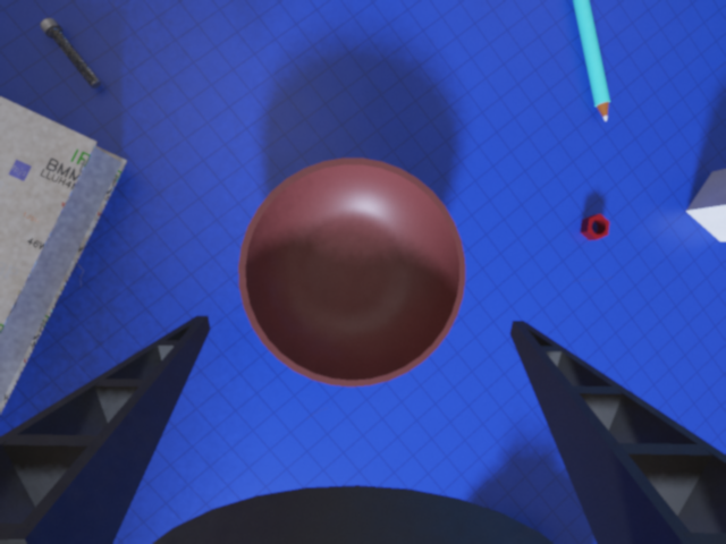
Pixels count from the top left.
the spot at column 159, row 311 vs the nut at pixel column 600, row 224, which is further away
The nut at pixel column 600, row 224.
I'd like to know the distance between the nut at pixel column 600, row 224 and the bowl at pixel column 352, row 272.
Around 14.5 centimeters.
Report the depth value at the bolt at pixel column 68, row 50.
Around 19.1 centimeters.
